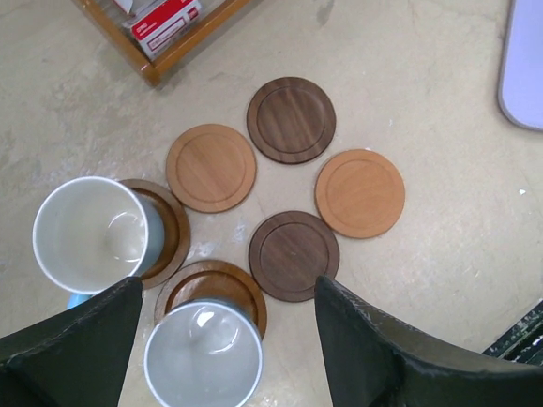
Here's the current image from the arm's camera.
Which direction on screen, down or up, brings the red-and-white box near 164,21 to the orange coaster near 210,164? Down.
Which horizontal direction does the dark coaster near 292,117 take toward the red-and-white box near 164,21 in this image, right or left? Left.
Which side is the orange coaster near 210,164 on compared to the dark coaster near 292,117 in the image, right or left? Left.
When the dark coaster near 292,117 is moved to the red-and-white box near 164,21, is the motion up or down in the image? Up.
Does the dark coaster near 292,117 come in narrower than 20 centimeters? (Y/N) Y.
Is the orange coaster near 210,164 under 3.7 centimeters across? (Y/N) N.
